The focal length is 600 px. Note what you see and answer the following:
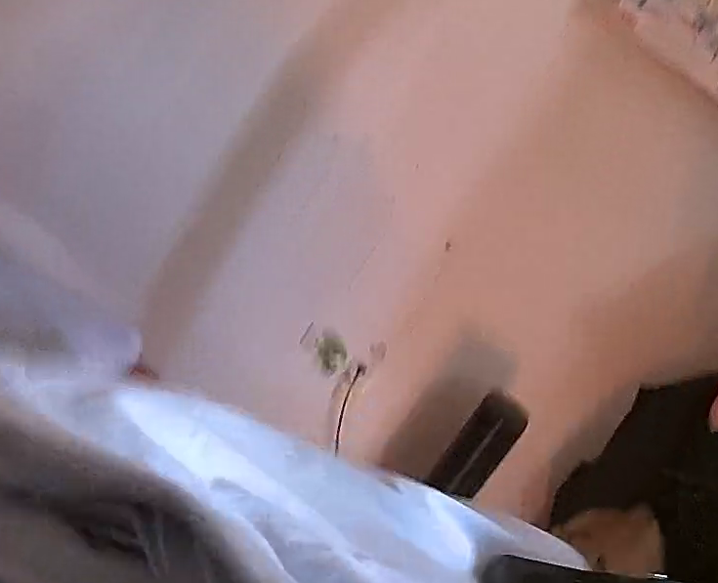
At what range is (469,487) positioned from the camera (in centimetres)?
154.4

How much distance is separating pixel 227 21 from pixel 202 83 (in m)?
0.25

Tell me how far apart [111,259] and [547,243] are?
145.4cm

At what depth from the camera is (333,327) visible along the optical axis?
1869mm

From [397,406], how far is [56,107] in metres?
1.73

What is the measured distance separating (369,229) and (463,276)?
1.038 ft

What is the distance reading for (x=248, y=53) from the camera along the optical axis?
194.1 centimetres

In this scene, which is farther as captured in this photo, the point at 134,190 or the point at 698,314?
the point at 134,190

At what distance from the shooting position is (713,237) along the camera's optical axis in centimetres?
165.4

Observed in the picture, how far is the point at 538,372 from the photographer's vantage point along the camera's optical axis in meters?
1.75

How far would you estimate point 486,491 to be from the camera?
177.0 cm

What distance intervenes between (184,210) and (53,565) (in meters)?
1.96

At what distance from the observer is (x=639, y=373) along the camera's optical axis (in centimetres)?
169.5

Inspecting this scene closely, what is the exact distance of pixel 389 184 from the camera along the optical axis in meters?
1.84

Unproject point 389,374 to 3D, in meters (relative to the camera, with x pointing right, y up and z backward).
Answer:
(0.093, -0.255, -1.837)

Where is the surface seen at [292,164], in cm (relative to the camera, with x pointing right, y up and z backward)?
(-20.2, 41.7, -190.3)

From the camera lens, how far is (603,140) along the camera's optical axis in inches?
67.67

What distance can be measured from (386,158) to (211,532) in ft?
5.95

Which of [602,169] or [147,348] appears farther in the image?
[147,348]

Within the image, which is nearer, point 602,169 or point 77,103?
point 602,169

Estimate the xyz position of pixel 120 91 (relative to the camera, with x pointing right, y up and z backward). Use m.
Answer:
(-0.837, 0.799, -2.036)
